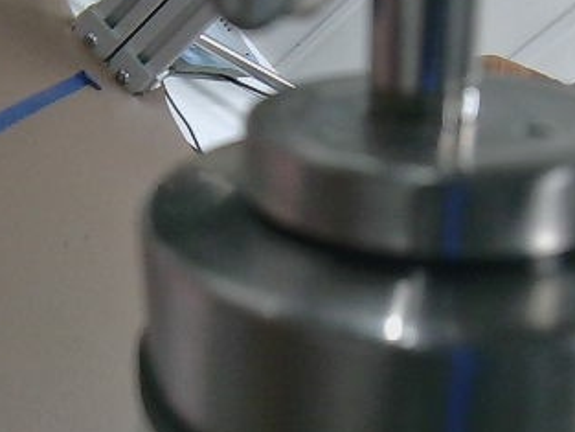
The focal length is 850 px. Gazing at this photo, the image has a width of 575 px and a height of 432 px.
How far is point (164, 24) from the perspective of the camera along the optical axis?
601 millimetres

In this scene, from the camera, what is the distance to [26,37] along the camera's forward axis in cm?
57.2

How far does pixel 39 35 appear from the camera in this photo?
58.7 cm

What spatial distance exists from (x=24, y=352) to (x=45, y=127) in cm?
17.8

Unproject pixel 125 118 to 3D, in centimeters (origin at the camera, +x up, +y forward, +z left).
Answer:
(6.8, 60.6, 11.3)

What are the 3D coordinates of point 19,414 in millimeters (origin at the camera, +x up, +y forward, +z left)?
(-85, 359, 114)

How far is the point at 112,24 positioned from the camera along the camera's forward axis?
23.88 inches

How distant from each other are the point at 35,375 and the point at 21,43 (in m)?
0.264

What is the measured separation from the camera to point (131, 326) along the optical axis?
0.459m

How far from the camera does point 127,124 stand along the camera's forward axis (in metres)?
0.605

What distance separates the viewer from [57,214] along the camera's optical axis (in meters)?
0.474

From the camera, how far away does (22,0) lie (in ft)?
1.972

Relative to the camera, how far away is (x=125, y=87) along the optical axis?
2.041 ft

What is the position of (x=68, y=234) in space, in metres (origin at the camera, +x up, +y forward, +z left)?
(-0.010, 0.470, 0.120)
